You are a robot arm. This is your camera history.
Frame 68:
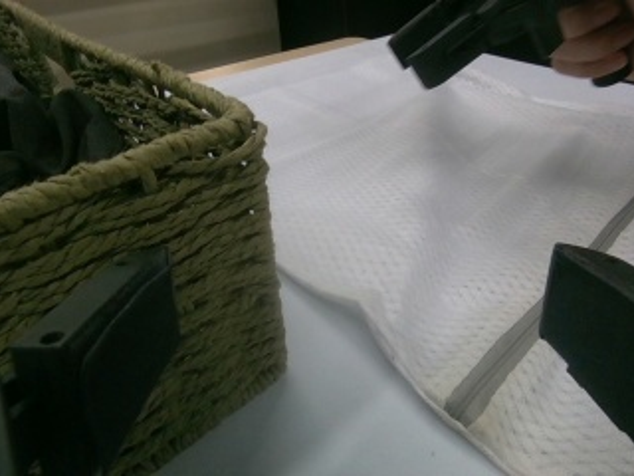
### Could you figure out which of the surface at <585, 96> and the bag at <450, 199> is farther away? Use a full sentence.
Of the pair the surface at <585, 96> and the bag at <450, 199>, the one farther out is the surface at <585, 96>.

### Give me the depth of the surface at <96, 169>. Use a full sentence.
The distance from the camera to the surface at <96, 169> is 93 millimeters.

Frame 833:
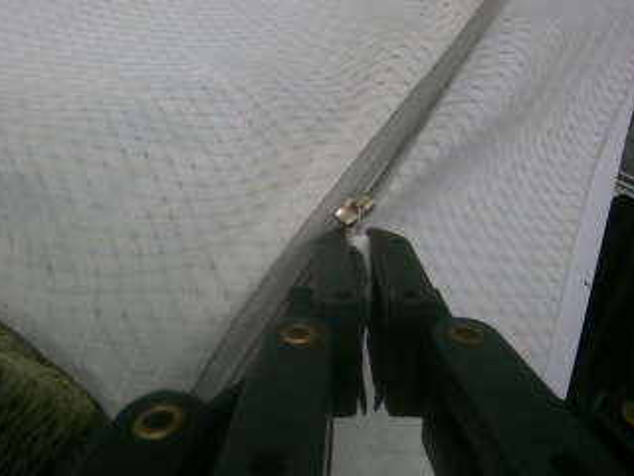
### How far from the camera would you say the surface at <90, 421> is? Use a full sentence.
The estimated depth of the surface at <90, 421> from the camera is 92 millimeters.

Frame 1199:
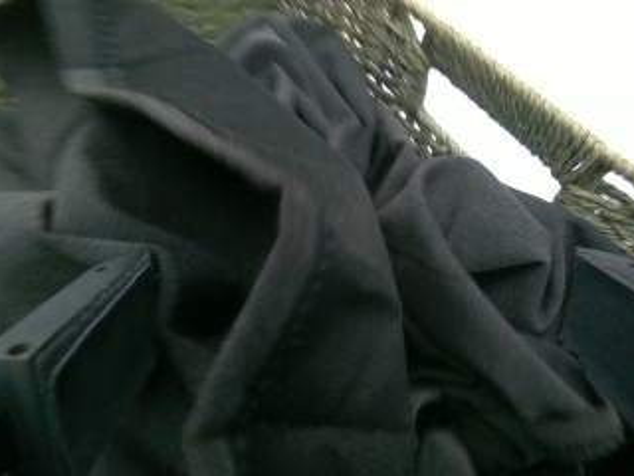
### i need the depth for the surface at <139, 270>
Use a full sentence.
Along the camera's viewing axis, the surface at <139, 270> is 79 millimeters out.

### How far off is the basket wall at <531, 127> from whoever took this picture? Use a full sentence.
The distance from the camera to the basket wall at <531, 127> comes out to 149 millimeters.

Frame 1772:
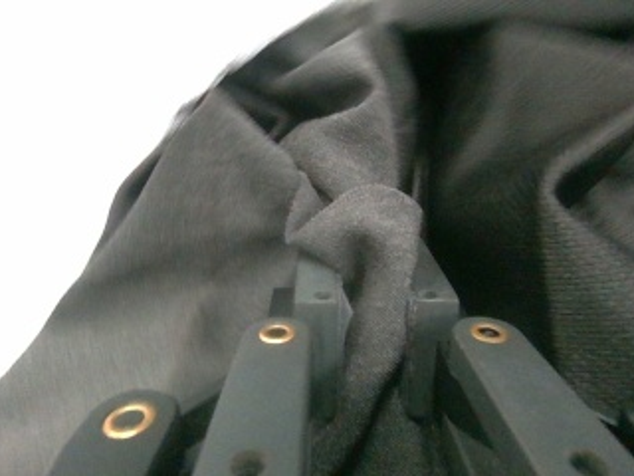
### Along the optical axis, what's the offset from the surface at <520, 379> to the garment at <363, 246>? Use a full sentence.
The garment at <363, 246> is more remote from the camera than the surface at <520, 379> by 28 millimeters.

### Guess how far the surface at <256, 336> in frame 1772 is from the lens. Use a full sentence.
Looking through the camera, the surface at <256, 336> in frame 1772 is about 72 millimeters away.

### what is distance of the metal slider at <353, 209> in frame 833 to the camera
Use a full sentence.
Looking through the camera, the metal slider at <353, 209> in frame 833 is about 121 millimeters away.

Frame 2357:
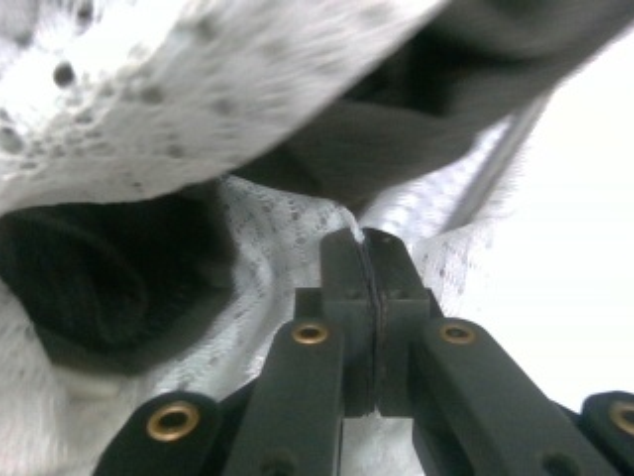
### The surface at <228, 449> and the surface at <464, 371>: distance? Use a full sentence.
Going straight from the surface at <228, 449> to the surface at <464, 371> covers 34 millimeters.

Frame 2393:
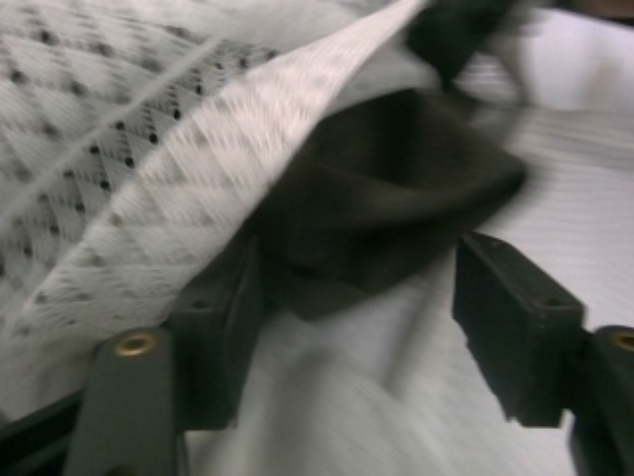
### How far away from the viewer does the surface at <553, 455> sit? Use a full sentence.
From where the picture was taken, the surface at <553, 455> is about 140 millimeters away.

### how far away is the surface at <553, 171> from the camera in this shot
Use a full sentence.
Along the camera's viewing axis, the surface at <553, 171> is 219 millimeters out.

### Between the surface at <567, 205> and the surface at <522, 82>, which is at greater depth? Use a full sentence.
Of the two, the surface at <567, 205> and the surface at <522, 82>, the farther is the surface at <522, 82>.

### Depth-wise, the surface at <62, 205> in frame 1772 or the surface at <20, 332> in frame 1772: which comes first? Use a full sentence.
From the camera's viewpoint, the closer of the surface at <62, 205> in frame 1772 and the surface at <20, 332> in frame 1772 is the surface at <20, 332> in frame 1772.

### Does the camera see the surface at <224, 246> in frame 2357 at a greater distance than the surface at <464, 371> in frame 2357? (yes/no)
yes

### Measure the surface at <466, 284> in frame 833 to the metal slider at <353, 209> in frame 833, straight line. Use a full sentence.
From the surface at <466, 284> in frame 833 to the metal slider at <353, 209> in frame 833 it is 63 millimeters.

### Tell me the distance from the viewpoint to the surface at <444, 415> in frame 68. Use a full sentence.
Seen from the camera, the surface at <444, 415> in frame 68 lies at a depth of 176 millimeters.

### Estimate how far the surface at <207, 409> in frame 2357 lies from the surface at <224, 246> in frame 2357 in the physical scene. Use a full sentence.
The surface at <207, 409> in frame 2357 lies at a distance from the surface at <224, 246> in frame 2357 of about 78 millimeters.

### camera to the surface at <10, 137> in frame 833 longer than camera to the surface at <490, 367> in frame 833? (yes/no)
yes

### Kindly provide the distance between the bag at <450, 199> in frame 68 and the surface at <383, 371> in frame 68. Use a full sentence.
The Euclidean distance from the bag at <450, 199> in frame 68 to the surface at <383, 371> in frame 68 measures 151 millimeters.

